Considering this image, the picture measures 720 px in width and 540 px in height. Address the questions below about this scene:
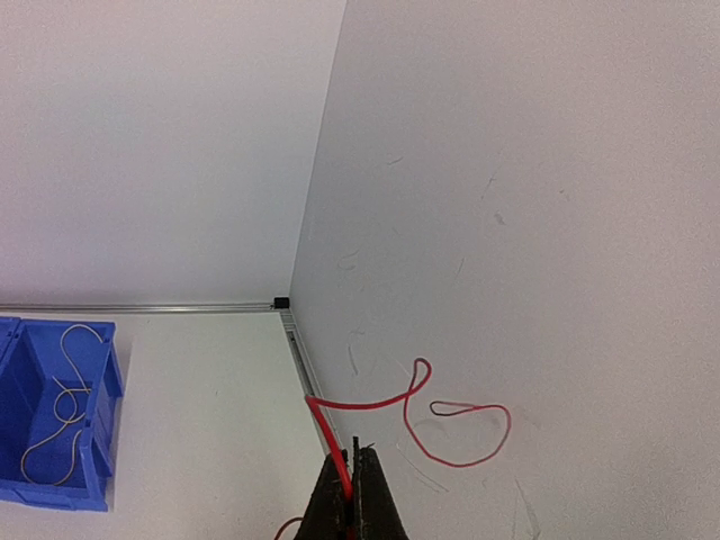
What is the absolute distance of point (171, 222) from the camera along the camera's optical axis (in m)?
0.627

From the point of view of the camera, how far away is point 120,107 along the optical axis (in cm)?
49.5

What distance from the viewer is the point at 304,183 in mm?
681

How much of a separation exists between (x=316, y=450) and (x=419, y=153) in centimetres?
40.3

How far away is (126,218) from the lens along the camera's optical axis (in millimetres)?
594

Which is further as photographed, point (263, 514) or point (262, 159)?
point (262, 159)

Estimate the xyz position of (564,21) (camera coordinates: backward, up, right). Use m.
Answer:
(-0.196, 0.167, 0.142)

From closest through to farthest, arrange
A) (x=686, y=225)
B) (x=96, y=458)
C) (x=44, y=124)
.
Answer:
1. (x=686, y=225)
2. (x=96, y=458)
3. (x=44, y=124)

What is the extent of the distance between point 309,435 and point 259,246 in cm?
36.4

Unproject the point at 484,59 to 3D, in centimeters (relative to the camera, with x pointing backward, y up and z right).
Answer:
(-27.0, 17.2, 10.7)

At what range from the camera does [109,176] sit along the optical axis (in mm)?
544

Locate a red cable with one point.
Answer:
[458,465]

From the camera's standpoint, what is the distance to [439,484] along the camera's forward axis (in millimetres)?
324

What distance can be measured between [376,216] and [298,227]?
11.92 inches

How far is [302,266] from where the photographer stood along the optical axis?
0.716 m

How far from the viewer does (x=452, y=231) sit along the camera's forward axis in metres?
0.323

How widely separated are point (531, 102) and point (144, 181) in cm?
58.3

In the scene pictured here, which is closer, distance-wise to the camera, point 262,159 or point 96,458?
point 96,458
